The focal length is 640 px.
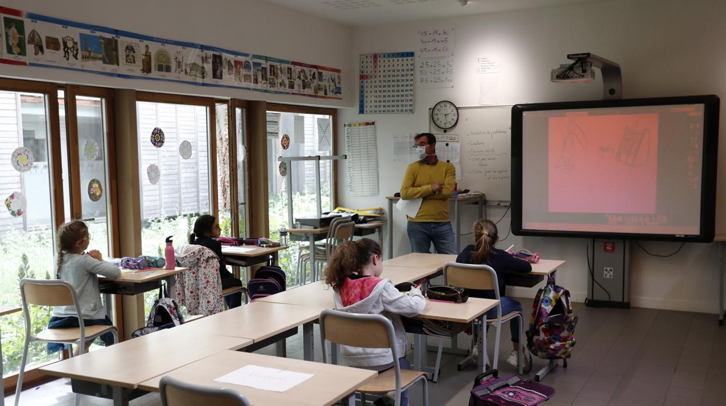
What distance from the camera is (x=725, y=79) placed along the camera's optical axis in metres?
5.63

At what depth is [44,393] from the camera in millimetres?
4023

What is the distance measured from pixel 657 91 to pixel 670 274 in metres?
1.72

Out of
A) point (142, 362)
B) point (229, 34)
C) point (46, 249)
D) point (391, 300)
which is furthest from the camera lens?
point (229, 34)

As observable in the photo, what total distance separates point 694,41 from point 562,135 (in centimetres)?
138

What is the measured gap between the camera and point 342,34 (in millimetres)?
7148

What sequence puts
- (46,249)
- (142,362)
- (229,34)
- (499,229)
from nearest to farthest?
1. (142,362)
2. (46,249)
3. (229,34)
4. (499,229)

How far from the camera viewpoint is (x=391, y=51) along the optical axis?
23.3 ft

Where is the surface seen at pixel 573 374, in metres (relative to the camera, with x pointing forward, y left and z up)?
(4.26, -1.40, -1.14)

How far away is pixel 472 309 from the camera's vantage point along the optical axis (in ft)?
10.6

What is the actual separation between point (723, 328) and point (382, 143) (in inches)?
149

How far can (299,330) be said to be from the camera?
5.56 meters

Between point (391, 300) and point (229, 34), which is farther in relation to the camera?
point (229, 34)

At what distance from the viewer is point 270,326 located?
299 cm

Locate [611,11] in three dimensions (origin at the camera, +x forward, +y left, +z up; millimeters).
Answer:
(6023, -2337, 1806)

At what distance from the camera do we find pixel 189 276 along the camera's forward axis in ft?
14.8

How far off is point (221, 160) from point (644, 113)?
12.6ft

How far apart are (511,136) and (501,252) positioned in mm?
2364

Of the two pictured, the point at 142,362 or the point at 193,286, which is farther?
the point at 193,286

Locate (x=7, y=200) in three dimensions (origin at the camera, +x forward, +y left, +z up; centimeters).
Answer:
(407, 226, 2)

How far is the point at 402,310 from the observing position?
3029mm

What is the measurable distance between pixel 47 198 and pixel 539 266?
3395 millimetres

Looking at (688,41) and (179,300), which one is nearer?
(179,300)
